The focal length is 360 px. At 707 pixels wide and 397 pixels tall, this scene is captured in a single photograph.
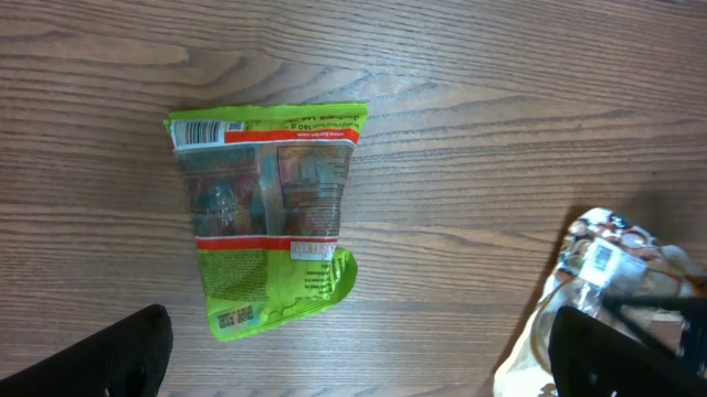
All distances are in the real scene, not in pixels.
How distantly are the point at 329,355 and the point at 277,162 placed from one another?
190mm

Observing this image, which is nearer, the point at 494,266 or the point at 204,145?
the point at 204,145

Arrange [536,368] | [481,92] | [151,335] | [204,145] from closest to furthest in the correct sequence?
[151,335], [204,145], [481,92], [536,368]

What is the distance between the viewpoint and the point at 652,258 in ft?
1.108

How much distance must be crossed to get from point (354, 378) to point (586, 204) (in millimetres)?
273

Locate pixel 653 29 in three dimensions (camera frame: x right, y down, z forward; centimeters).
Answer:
(25.6, -14.6, 30.5)

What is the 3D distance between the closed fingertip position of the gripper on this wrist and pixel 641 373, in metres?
0.061

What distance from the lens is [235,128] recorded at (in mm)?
246

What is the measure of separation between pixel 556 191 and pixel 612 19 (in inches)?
5.91

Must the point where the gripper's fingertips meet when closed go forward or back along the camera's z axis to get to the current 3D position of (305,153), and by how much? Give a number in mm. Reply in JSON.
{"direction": "forward", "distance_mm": 148}

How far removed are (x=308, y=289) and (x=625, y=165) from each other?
31.2 cm

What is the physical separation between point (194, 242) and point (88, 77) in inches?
5.43

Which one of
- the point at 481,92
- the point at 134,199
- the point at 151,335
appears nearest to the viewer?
the point at 151,335

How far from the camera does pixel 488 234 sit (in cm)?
32.5

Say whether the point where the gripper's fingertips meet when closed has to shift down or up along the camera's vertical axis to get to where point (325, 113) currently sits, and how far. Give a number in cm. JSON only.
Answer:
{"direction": "up", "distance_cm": 9.6}

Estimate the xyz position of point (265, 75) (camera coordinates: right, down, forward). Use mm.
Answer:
(-66, -92, 266)

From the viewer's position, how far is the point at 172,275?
0.289 metres

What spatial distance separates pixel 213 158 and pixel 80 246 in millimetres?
133

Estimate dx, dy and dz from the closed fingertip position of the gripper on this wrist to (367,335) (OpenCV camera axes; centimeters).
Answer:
(1.2, 9.2, 23.4)

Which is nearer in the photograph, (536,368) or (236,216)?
(236,216)

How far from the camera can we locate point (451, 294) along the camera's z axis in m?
0.334

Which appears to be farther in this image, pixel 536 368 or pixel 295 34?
pixel 536 368

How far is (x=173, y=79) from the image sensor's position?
0.257 metres

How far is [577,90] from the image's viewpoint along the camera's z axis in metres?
0.307

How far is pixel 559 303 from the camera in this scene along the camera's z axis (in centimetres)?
35.1

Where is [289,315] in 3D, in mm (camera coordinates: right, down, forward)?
(-47, 85, 260)

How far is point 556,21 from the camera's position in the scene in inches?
11.44
